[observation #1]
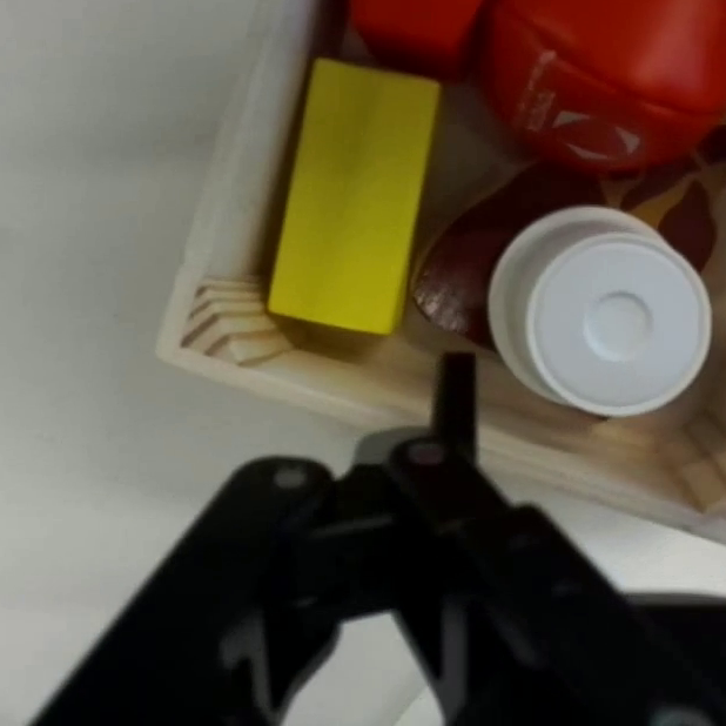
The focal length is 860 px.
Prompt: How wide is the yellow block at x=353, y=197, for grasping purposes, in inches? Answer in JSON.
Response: {"answer_in": 1.2}

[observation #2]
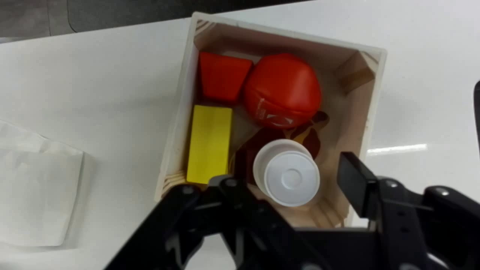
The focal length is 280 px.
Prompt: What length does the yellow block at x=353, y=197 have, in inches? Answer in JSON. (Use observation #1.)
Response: {"answer_in": 2.4}

